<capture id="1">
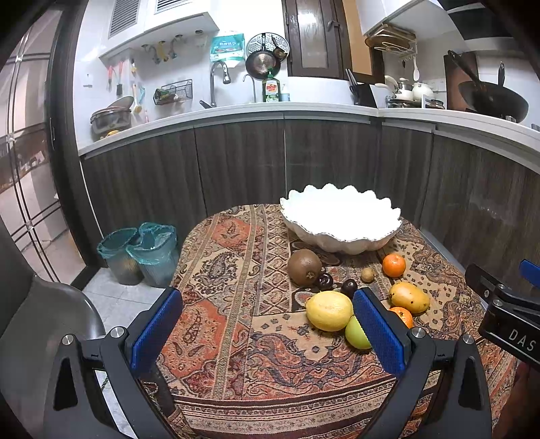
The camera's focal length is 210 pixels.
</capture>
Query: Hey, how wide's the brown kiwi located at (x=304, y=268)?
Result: Roughly 56 mm.
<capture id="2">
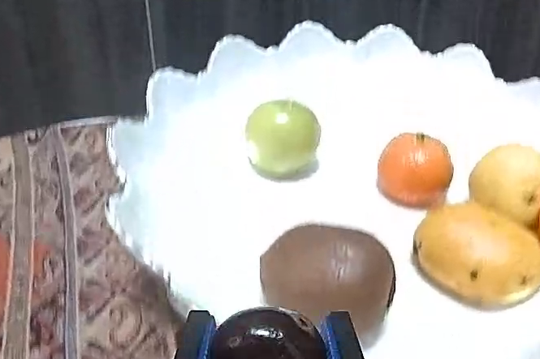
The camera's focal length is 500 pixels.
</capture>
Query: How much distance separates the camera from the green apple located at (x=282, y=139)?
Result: Roughly 296 mm.
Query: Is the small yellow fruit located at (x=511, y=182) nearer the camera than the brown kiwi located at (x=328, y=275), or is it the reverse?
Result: The brown kiwi.
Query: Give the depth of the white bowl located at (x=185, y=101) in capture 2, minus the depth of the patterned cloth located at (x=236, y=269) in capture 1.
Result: -65 mm.
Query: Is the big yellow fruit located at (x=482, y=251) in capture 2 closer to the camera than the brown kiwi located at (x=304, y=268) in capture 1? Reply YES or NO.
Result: YES.
